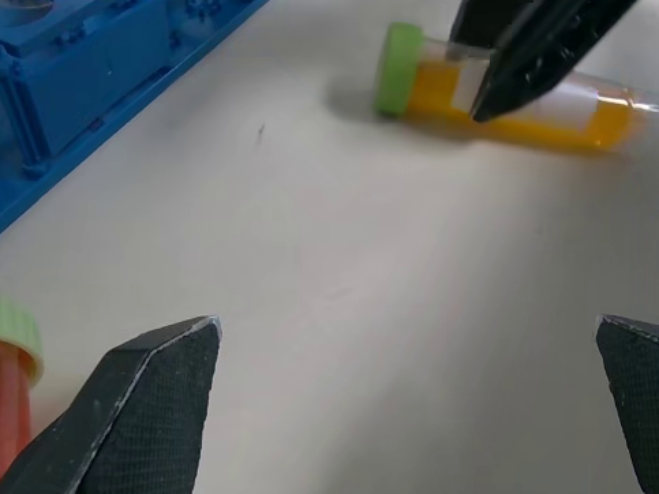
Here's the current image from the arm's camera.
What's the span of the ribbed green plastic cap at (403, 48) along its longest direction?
It's about 3.3 centimetres long.
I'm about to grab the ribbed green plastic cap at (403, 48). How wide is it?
roughly 1.4 centimetres
